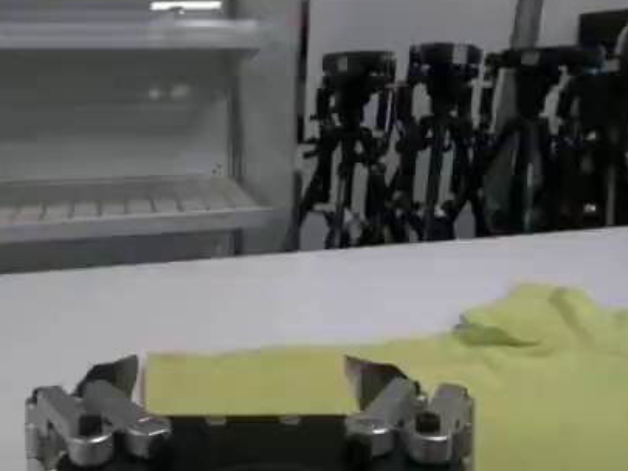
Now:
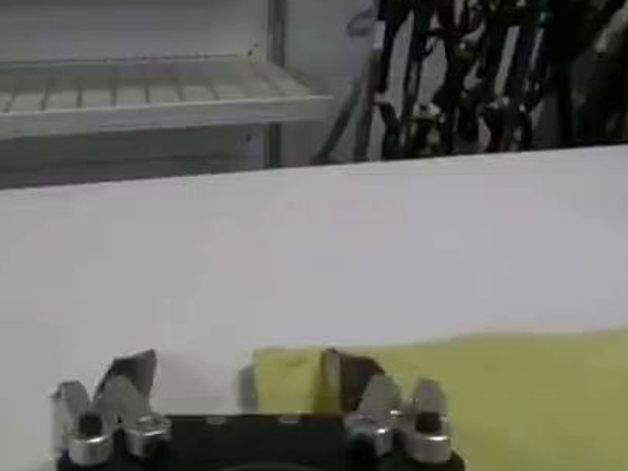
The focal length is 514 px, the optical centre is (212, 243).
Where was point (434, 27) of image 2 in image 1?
[359, 152]
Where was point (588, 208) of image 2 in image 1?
[406, 281]
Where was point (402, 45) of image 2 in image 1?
[335, 167]
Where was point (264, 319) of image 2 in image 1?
[171, 344]
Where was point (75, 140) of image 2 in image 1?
[67, 244]
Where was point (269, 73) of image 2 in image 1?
[227, 189]
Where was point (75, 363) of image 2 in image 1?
[56, 365]
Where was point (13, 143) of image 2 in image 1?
[14, 247]
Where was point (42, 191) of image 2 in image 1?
[40, 275]
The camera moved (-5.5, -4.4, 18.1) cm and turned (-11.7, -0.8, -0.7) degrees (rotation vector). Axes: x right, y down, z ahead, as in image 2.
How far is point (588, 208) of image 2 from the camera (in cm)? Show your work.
Match in image 1: (406, 281)
Lens distortion: small
Without the rotation = (406, 281) rotated by (11.7, 0.8, 0.7) degrees = (415, 178)
Disparity in x = 415 - 588 = -173 px
Pixels from centre = 415 - 212 = 203 px
Depth = (focal length · move right - pixels from centre · move ahead) / disparity = (514 · (-5.5) - 203 · 18.1) / (-173) = (-2827 - 3674.3) / (-173) = -6501.3 / (-173) = 37.6 cm
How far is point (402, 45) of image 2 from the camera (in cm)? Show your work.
Match in image 1: (335, 167)
Lens distortion: small
Without the rotation = (335, 167) rotated by (11.7, 0.8, 0.7) degrees = (351, 56)
Disparity in x = 351 - 402 = -51 px
Pixels from centre = 351 - 212 = 139 px
Depth = (focal length · move right - pixels from centre · move ahead) / disparity = (514 · (-5.5) - 139 · 18.1) / (-51) = (-2827 - 2515.9) / (-51) = -5342.9 / (-51) = 104.8 cm
